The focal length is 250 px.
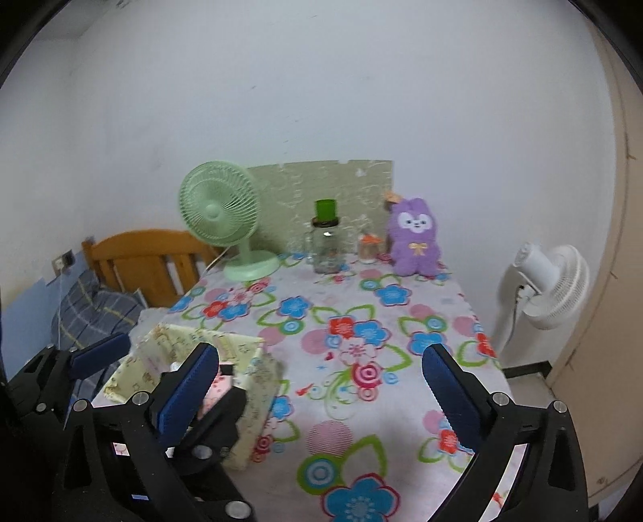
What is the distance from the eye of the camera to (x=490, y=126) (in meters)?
0.50

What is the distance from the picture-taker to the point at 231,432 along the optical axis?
0.284ft

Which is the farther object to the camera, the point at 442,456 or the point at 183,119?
the point at 183,119

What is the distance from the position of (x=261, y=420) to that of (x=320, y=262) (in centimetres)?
43.9

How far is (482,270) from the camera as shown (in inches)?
28.43

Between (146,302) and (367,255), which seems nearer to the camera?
(367,255)

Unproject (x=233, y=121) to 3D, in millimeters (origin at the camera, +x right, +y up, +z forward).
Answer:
(-261, 467, 614)

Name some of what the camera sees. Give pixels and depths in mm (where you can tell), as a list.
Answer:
- box (257, 402): 263 mm
- rabbit (416, 237): 591 mm
- white floor fan (551, 281)

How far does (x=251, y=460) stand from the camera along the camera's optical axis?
0.23 metres

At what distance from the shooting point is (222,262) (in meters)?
0.77

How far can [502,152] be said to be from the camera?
531mm

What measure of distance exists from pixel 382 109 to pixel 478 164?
327 millimetres

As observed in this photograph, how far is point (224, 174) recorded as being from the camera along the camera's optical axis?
0.48m

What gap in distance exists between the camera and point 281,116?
0.60 metres

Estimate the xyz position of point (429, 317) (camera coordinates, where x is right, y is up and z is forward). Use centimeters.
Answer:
(22.1, -8.6, 45.9)

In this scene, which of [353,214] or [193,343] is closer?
[193,343]

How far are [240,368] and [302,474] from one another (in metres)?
0.17

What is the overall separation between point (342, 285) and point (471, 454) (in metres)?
0.46
